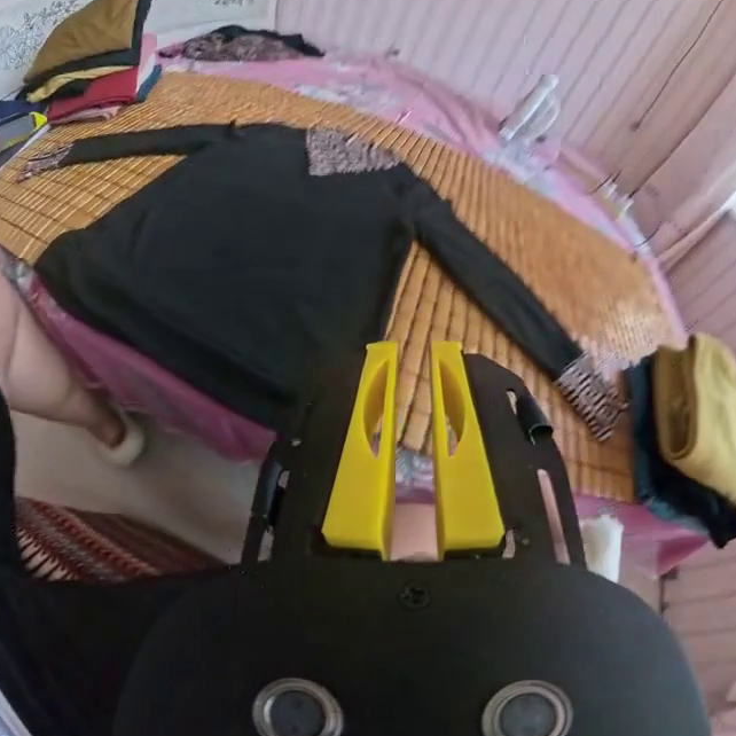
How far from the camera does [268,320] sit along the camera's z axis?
1.156ft

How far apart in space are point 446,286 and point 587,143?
189.7 centimetres

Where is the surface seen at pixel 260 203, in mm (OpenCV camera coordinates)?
(-168, -242, 436)

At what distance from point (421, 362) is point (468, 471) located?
12.27 inches

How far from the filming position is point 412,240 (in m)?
0.47

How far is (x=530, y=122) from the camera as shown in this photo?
880 mm

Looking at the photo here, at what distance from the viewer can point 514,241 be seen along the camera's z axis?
0.57m

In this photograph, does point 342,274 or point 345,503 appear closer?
point 345,503

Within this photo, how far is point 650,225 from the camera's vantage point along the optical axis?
1.24 meters

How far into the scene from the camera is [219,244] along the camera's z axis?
382 millimetres

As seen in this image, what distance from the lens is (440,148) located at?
2.376ft

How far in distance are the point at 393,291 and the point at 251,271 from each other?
184 millimetres

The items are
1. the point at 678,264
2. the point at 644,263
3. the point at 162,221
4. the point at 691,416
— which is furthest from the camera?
the point at 678,264

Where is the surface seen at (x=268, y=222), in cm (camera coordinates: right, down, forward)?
(-14.5, -20.1, 42.1)

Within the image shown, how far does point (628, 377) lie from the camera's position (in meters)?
0.46

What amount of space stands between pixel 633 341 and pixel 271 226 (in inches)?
28.74

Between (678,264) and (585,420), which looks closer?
(585,420)

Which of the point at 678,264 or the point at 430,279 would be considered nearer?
the point at 430,279

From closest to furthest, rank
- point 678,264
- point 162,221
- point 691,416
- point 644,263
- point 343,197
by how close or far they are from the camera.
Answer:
point 691,416, point 162,221, point 343,197, point 644,263, point 678,264

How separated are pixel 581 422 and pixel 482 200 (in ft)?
1.71

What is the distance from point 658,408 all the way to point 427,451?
36.8 cm

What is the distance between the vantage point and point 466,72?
1251 millimetres

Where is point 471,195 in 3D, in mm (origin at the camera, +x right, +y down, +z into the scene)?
(224, -383, 626)
